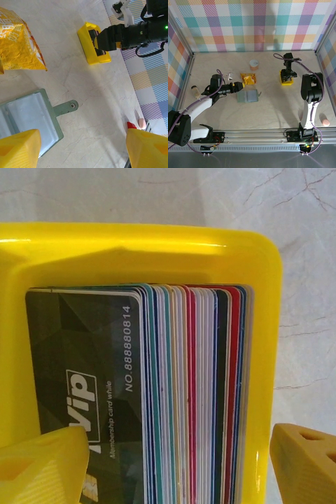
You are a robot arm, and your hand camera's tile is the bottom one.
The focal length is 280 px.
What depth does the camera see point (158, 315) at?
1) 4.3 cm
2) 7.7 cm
2
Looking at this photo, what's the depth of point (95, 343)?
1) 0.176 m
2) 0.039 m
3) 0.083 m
3
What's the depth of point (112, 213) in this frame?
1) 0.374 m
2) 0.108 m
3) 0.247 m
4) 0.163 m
2
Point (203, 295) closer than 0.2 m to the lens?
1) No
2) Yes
2
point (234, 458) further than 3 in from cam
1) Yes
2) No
1
